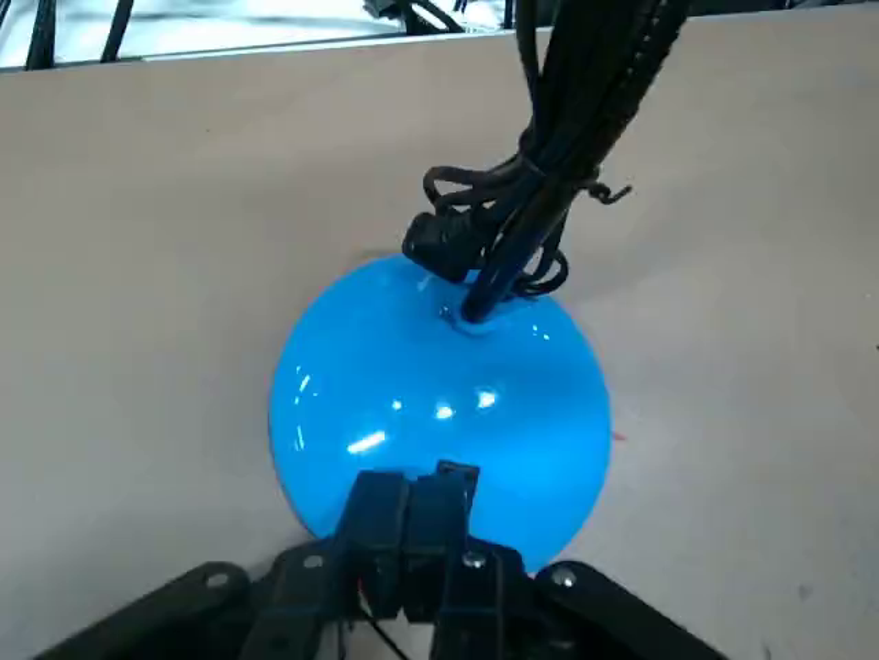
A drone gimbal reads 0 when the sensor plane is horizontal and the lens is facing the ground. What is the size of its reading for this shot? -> 24°
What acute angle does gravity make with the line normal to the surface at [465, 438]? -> 7°
